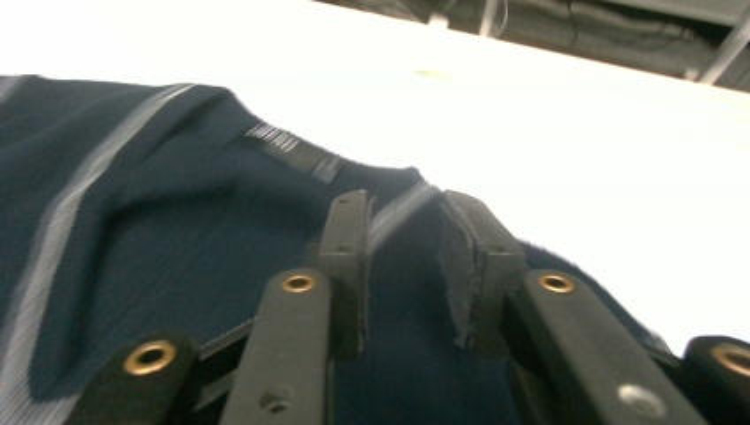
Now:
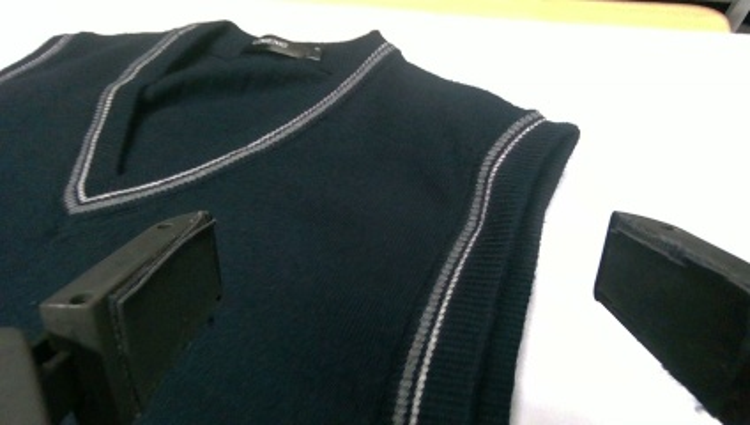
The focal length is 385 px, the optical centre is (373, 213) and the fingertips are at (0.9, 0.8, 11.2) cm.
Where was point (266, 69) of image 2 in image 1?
[258, 181]
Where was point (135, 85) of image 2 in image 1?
[101, 191]
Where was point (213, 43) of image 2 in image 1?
[204, 115]
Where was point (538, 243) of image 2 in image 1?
out of view
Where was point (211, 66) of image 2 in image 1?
[193, 165]
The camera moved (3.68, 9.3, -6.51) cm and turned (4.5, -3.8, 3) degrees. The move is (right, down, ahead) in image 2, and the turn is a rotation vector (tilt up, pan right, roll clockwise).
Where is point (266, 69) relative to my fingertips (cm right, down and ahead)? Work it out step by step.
In image 1: (258, 181)
Lens distortion: small
Corrected for the turn = (258, 181) rotated by (-4.5, 3.8, -3) degrees = (285, 217)
Shift in y = 217 - 69 = 148 px
Pixels from centre = 217 - 213 = 4 px
Depth = (focal length × move down - pixels from centre × move ahead) / shift = (385 × 9.3 - 4 × (-6.51)) / 148 = (3580.5 - (-26.04)) / 148 = 3606.54 / 148 = 24.4 cm
Right of the camera = (x - centre x) × depth / focal length = (266 - 373) × 24.4 / 385 = -6.8 cm
Down from the camera = (y - centre y) × depth / focal length = (69 - 213) × 24.4 / 385 = -9.1 cm
Offset = (right, down, depth) - fingertips = (-6.8, -9.1, 24.4) - (0.9, 0.8, 11.2) = (-7.7, -9.9, 13.2) cm
Between the fingers? no
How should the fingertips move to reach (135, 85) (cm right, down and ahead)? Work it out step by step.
In image 1: (101, 191)
Lens distortion: small
Corrected for the turn = (101, 191) rotated by (-4.5, 3.8, -3) degrees = (138, 235)
Shift in y = 235 - 85 = 150 px
Pixels from centre = 235 - 213 = 22 px
Depth = (focal length × move down - pixels from centre × move ahead) / shift = (385 × 9.3 - 22 × (-6.51)) / 150 = (3580.5 - (-143.22)) / 150 = 3723.72 / 150 = 24.8 cm
Right of the camera ≈ -15.5 cm
Down from the camera ≈ -8.3 cm
Offset = (right, down, depth) - fingertips = (-15.5, -8.3, 24.8) - (0.9, 0.8, 11.2) = (-16.4, -9.1, 13.6) cm
Between the fingers? no
